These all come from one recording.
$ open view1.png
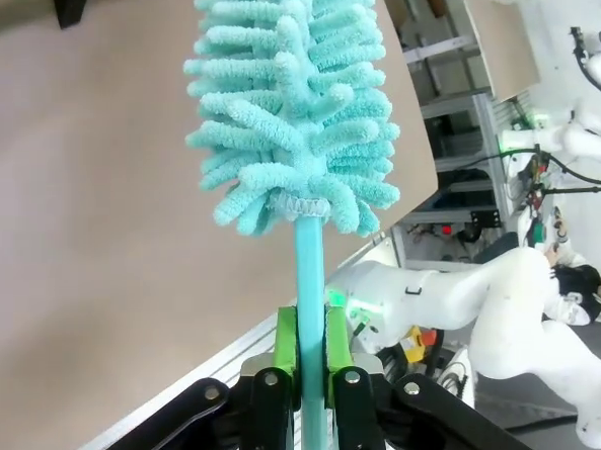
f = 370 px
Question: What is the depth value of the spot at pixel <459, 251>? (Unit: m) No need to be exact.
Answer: 2.6

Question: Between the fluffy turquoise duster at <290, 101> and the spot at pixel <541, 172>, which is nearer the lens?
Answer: fluffy turquoise duster at <290, 101>

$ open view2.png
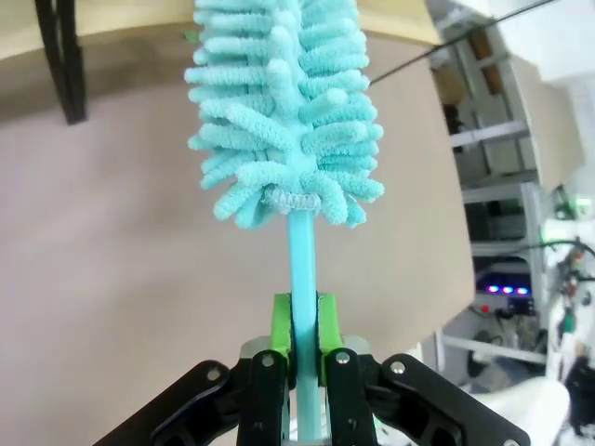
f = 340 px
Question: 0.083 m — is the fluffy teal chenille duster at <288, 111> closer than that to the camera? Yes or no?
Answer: No

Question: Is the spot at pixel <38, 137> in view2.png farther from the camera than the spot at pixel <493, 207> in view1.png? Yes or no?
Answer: No

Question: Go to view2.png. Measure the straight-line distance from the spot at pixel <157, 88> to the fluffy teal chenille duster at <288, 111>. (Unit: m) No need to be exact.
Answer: 0.3

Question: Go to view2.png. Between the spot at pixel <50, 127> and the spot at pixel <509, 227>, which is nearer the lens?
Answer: spot at pixel <50, 127>

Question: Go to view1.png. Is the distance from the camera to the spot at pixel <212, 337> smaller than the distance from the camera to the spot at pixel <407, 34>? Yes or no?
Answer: Yes

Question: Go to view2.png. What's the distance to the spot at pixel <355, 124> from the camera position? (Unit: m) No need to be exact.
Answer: 0.1

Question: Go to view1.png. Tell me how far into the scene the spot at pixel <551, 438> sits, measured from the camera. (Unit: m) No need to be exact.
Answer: 1.9

